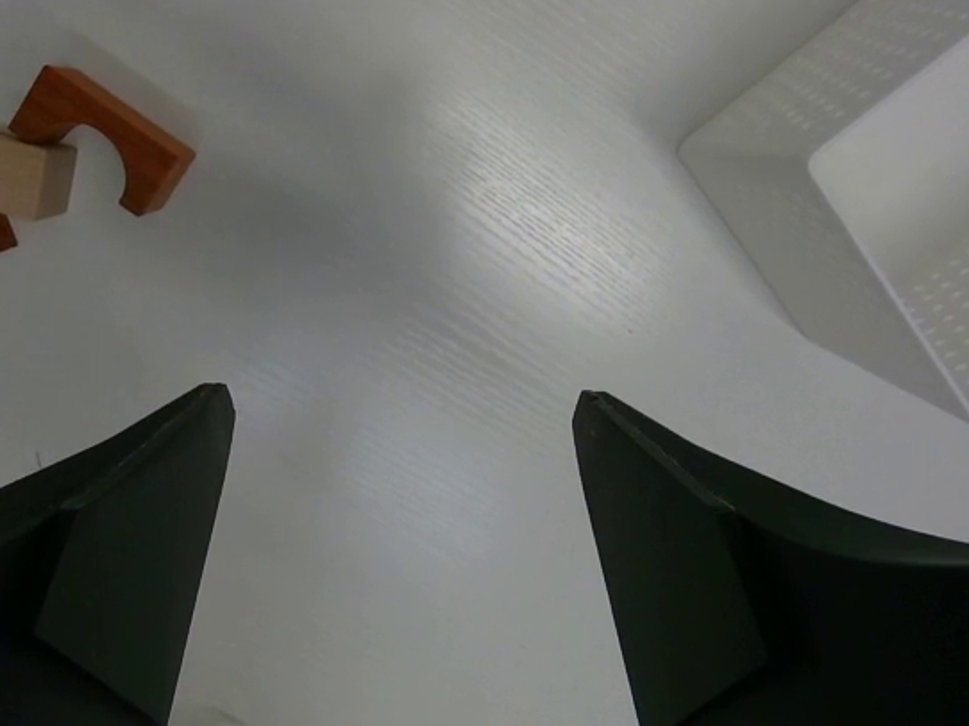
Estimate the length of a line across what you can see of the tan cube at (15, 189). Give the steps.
Physical size ≈ 2.9 cm
Edge pixels: (11, 216), (24, 144)
Size in pixels = √((24 - 11)² + (216 - 144)²) = 73 px
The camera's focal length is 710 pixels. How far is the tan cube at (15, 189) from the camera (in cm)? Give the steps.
Distance = focal length × physical size / size in pixels = 710 × 2.9 / 73 = 28.2 cm
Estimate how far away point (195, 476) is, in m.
0.13
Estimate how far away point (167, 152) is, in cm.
27.3
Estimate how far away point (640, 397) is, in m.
0.34
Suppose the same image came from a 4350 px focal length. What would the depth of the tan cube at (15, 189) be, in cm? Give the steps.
Distance = focal length × physical size / size in pixels = 4350 × 2.9 / 73 = 172.8 cm
